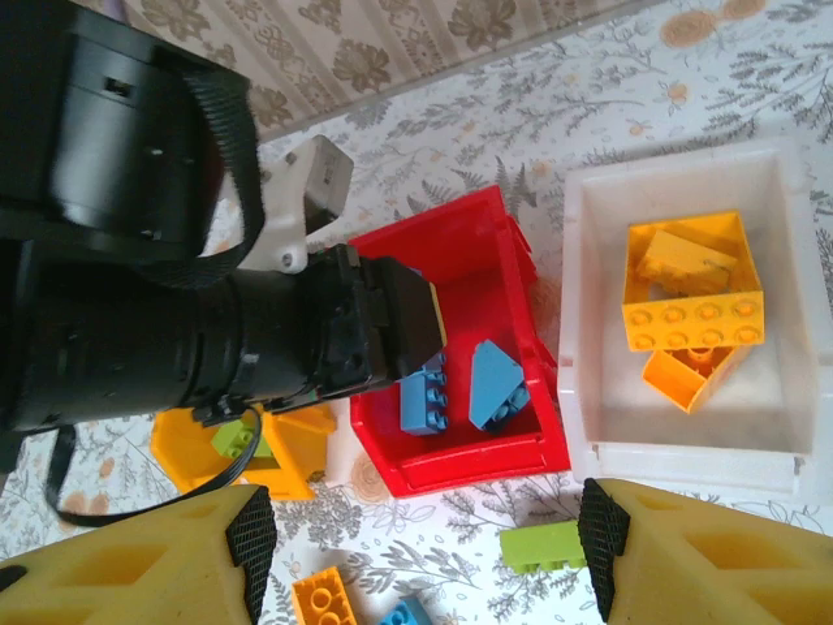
What distance along the pointing axis separates the jaws from the small blue brick seen at x=499, y=389? In cm, please.
Answer:
Around 20.5 centimetres.
The small blue brick seen at x=499, y=389 sits on which side of the fingers, left or right?
Answer:
Right.
Which is closer to the gripper's fingertips, the orange lego seen at x=721, y=319 or the white rectangular plastic bin seen at x=759, y=436?
Answer:
The orange lego.
